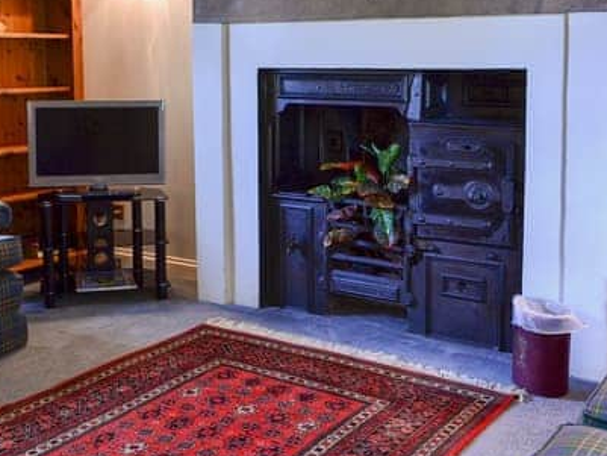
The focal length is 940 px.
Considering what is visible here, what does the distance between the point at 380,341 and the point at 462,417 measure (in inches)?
35.3

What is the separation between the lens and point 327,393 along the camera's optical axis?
367 centimetres

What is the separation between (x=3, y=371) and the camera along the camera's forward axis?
3.92m

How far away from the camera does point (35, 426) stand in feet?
11.0

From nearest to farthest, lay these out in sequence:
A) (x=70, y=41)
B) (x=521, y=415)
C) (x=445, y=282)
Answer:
1. (x=521, y=415)
2. (x=445, y=282)
3. (x=70, y=41)

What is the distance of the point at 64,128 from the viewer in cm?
485

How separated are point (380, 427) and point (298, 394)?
0.42 metres

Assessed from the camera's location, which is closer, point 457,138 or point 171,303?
point 457,138

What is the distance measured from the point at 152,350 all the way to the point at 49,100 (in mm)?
1857

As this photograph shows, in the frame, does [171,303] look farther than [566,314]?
Yes

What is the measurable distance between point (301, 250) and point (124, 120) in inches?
45.6

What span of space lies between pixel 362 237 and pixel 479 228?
0.67m

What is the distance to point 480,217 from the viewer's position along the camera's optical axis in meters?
4.12

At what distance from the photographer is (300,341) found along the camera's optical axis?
168 inches

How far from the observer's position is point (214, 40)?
15.4 feet

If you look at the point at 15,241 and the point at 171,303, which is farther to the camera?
the point at 171,303

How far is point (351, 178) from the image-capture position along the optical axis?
464 centimetres

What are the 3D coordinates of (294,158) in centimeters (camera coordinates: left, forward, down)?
(5, 486, -36)

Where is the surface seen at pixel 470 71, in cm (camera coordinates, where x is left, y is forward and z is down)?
(-72, 410, -68)

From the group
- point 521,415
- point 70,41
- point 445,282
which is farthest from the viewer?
point 70,41

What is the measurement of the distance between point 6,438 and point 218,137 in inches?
79.5

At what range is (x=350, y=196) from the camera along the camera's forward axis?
453cm

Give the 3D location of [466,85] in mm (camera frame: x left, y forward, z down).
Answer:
(-715, 4134, -623)
